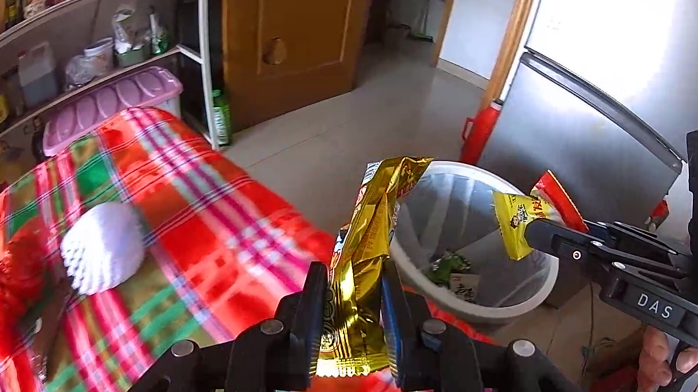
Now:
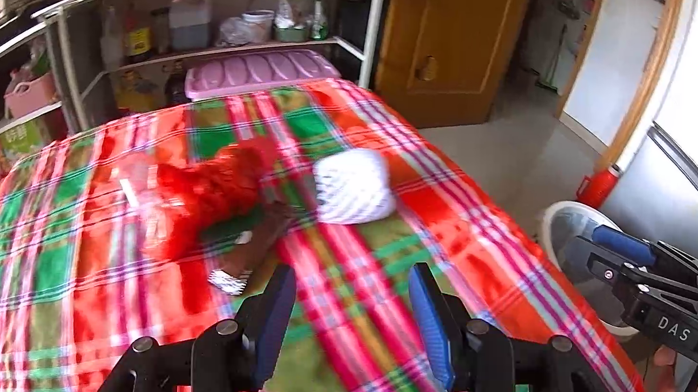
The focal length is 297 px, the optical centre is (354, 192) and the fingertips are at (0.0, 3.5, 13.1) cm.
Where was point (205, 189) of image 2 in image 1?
out of view
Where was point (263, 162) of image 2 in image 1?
[40, 244]
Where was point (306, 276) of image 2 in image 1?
[84, 354]
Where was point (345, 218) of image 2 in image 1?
[96, 287]
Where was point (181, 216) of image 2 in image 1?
out of view
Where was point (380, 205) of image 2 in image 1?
[112, 267]
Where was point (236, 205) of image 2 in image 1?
[23, 299]
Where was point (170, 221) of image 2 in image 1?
out of view
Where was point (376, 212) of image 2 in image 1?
[116, 274]
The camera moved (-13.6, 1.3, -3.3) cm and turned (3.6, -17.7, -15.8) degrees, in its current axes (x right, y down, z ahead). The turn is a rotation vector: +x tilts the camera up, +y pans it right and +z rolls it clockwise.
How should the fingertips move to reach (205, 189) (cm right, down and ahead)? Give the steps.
In image 1: out of view, so can't triangulate
Depth ≈ 18.9 cm
Right of the camera ≈ -10.5 cm
Down from the camera ≈ -0.2 cm
From the fingertips = (right, down, depth) − fingertips = (-10.5, -0.2, 18.9) − (0.0, 3.5, 13.1) = (-10.5, -3.7, 5.8) cm
Between the fingers? no
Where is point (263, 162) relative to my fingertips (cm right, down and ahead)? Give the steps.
In image 1: (40, 244)
Lens distortion: too large to triangulate
Depth ≈ 23.3 cm
Right of the camera ≈ -7.4 cm
Down from the camera ≈ -2.5 cm
From the fingertips = (right, down, depth) − fingertips = (-7.4, -2.5, 23.3) − (0.0, 3.5, 13.1) = (-7.4, -6.0, 10.2) cm
Between the fingers? no
